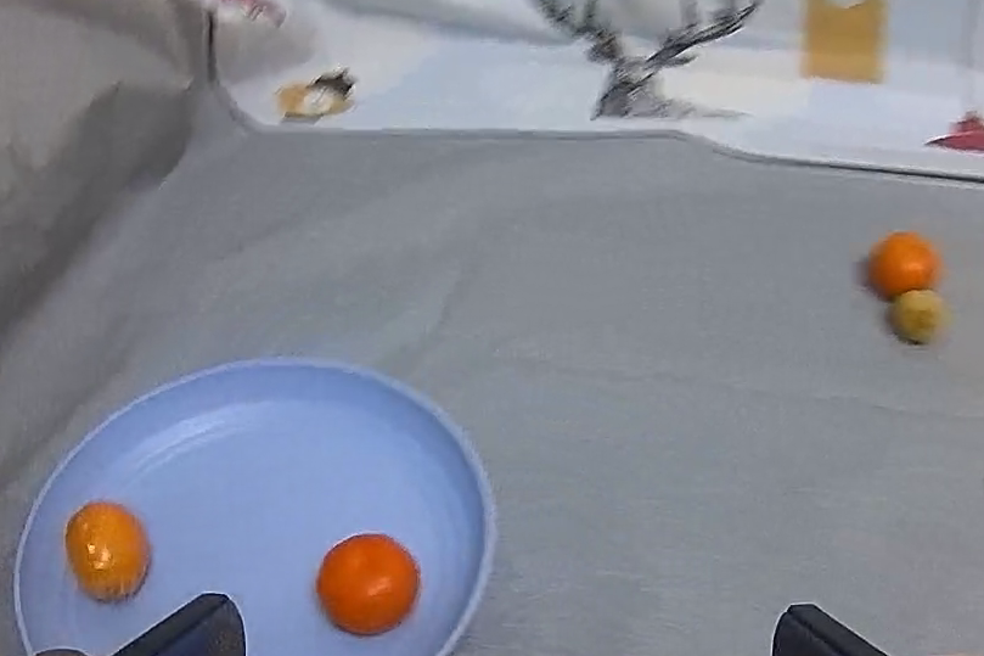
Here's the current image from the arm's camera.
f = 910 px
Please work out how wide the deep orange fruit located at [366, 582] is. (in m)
about 0.038 m
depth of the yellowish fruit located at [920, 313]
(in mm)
about 426 mm
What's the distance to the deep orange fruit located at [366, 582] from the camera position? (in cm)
about 31.7 cm
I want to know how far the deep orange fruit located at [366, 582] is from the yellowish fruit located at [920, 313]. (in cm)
about 29.9 cm
